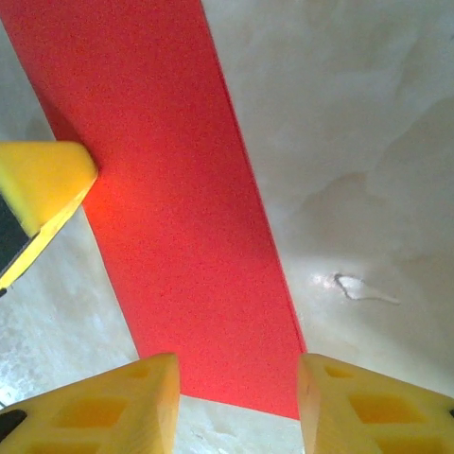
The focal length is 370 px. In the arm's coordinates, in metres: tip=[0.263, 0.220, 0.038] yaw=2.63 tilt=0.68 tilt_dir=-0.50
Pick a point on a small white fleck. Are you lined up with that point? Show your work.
Small white fleck: pixel (350, 287)
Where the gripper would land if lowered straight down: (297, 314)
Offset right in the image ≈ 0.015 m
Offset up in the image ≈ 0.016 m
Image right, in the arm's axes = (cos(yaw), sin(yaw)) = (cos(2.63), sin(2.63)) = (-0.872, 0.490)
Image up, in the arm's axes = (-sin(yaw), cos(yaw)) = (-0.490, -0.872)
Move = offset right × image right + offset up × image up = 0.015 × (-0.872, 0.490) + 0.016 × (-0.490, -0.872) = (-0.021, -0.007) m
Goal = tip + move = (0.263, 0.220) + (-0.021, -0.007) = (0.242, 0.213) m
Distance to move = √((-0.021)² + (-0.007)²) = 0.022 m
Lined up (within 0.02 m)? 0.022 ≥ 0.02, so no
